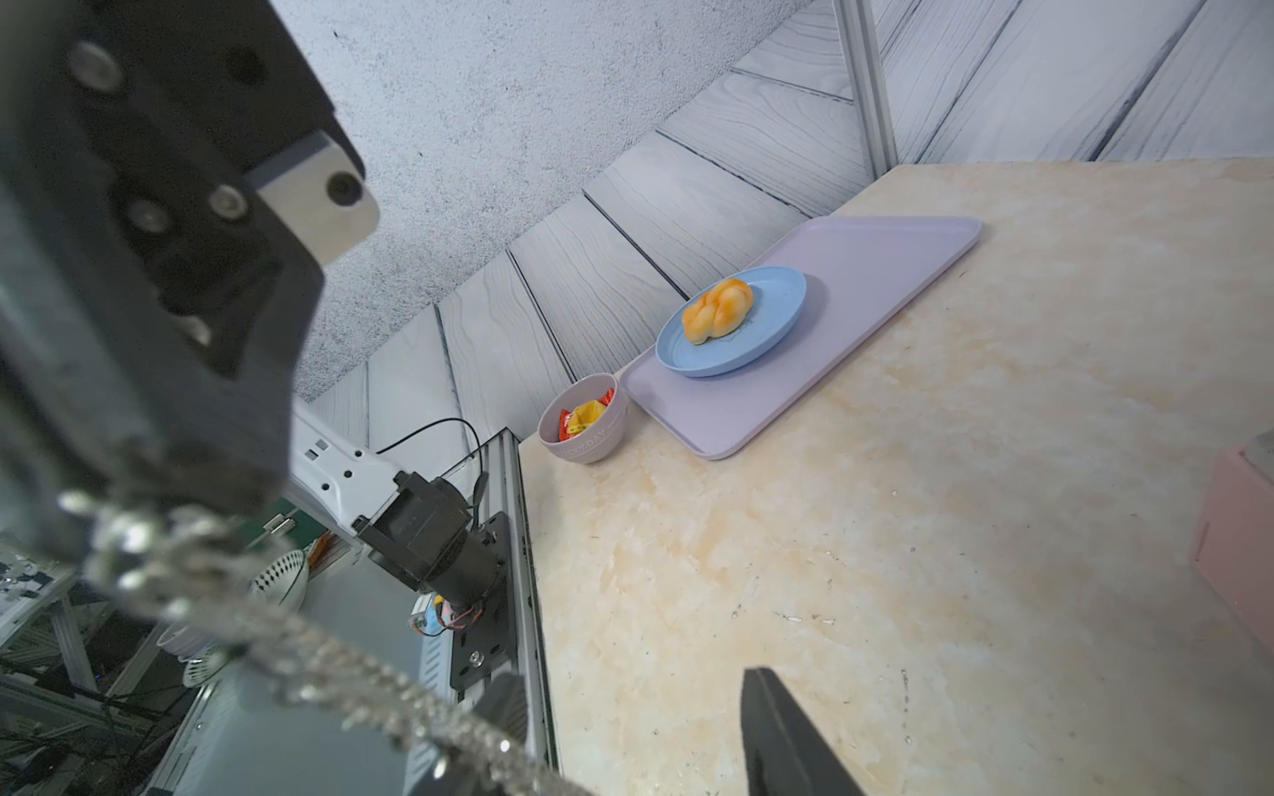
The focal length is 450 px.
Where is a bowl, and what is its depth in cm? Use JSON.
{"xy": [592, 448], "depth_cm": 50.9}
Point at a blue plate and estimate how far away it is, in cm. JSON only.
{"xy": [779, 324], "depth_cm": 49.2}
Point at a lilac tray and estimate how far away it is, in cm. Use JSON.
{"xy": [862, 276], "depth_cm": 50.3}
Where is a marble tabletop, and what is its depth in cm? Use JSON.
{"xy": [897, 550], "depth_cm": 29.2}
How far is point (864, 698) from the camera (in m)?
0.248
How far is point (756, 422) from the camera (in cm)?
42.9
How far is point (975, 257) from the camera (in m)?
0.437
